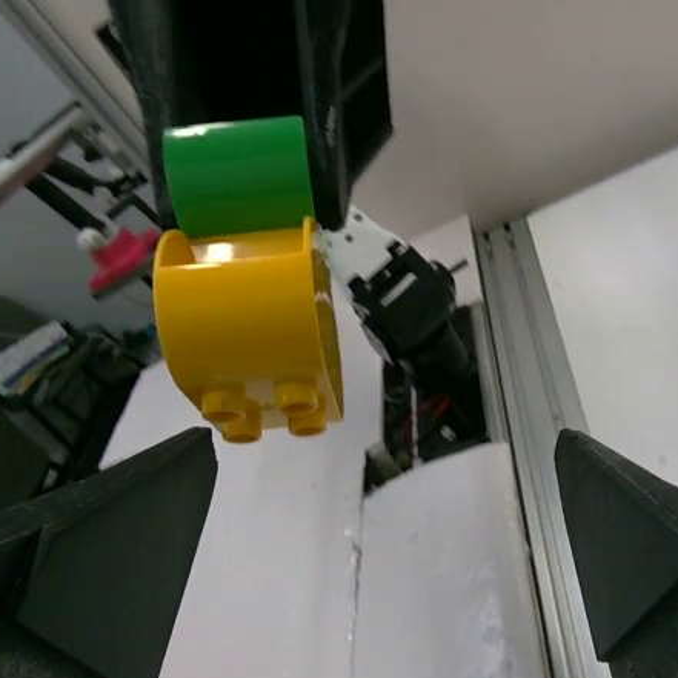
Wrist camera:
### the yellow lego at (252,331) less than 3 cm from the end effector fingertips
No

